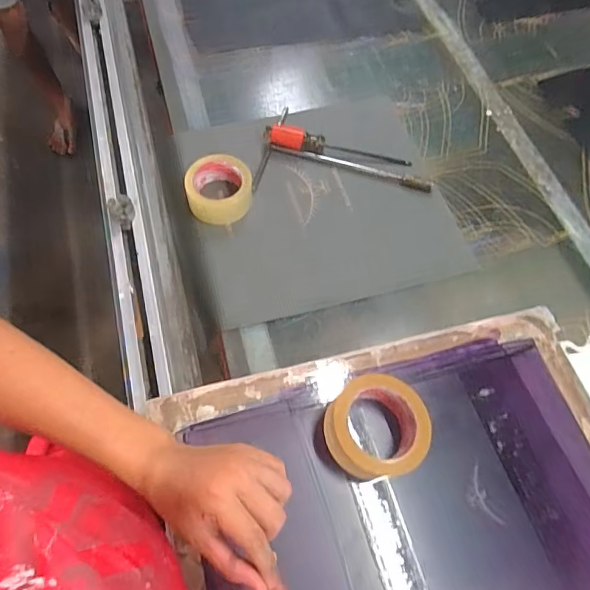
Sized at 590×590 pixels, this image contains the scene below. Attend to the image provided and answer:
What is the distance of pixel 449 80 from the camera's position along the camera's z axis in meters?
0.879

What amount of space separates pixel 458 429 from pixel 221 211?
44.5 cm

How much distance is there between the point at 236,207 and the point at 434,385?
0.383 meters

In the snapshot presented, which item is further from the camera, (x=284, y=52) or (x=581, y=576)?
(x=284, y=52)

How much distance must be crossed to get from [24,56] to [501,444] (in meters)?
1.899

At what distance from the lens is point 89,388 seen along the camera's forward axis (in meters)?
0.404

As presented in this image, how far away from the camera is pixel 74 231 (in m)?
1.662

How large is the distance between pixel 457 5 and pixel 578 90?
304 millimetres

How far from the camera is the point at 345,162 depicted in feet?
2.581

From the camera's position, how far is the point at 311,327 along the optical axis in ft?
2.221

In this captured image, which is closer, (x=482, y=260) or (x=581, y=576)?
(x=581, y=576)

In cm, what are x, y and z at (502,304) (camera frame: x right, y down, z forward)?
(29.9, 1.3, 70.1)

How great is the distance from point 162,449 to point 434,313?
44.6cm

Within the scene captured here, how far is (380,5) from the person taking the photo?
0.953 meters

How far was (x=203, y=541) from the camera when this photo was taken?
0.363 meters

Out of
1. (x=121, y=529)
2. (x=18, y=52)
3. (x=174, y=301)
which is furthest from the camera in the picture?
(x=18, y=52)

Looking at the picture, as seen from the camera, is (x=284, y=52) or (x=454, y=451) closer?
(x=454, y=451)

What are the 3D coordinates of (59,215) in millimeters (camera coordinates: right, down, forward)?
(-881, -296, 1667)

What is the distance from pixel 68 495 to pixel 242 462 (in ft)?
0.438

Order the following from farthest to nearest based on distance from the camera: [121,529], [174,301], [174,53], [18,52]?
1. [18,52]
2. [174,53]
3. [174,301]
4. [121,529]

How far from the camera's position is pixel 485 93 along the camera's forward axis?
0.875 metres

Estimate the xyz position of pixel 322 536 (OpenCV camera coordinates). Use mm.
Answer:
(27, 251, 499)

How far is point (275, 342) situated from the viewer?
669mm
